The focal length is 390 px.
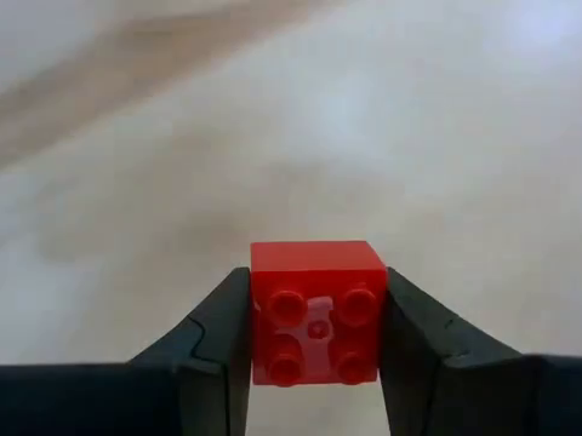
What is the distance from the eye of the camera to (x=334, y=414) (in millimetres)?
176

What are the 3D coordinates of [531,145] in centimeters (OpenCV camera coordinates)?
(10.4, -3.1, 17.5)

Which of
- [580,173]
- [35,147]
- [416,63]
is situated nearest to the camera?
[35,147]

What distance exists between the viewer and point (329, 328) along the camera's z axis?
3.44 inches

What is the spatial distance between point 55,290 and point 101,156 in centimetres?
4.9

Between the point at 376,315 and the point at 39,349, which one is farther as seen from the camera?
the point at 39,349

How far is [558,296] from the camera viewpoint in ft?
0.65

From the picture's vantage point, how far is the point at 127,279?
0.14 meters

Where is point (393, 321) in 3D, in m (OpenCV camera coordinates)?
(0.021, 0.021, 0.080)

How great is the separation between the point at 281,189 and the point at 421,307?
0.08m

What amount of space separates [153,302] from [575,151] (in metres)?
0.19

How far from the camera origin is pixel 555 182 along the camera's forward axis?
0.18 meters

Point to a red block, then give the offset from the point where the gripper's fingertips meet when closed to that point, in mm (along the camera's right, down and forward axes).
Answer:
(317,311), offset (1, 1, -23)

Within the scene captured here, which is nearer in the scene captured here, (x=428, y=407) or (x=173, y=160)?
(x=428, y=407)

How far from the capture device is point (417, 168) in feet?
0.53

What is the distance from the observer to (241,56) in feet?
0.44

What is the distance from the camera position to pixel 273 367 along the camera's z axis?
87 millimetres

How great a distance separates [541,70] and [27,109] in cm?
19.5
